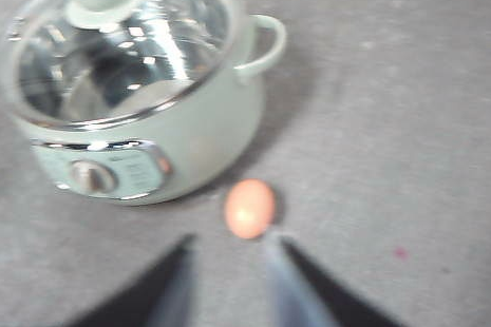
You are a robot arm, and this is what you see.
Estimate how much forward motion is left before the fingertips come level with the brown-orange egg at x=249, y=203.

26.2cm

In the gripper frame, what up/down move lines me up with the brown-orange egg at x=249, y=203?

12.3cm down

